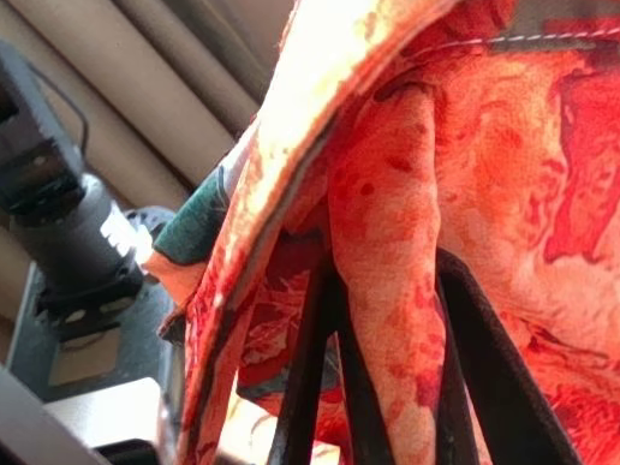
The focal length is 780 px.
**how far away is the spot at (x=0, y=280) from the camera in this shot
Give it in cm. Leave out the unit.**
178.2

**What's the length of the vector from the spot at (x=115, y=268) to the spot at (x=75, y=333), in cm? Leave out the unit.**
6.9

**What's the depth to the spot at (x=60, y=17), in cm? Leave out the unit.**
130.3

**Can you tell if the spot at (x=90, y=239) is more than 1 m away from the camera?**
Nope

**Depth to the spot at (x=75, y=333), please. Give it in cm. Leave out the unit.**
69.0

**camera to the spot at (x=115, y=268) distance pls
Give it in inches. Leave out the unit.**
27.1

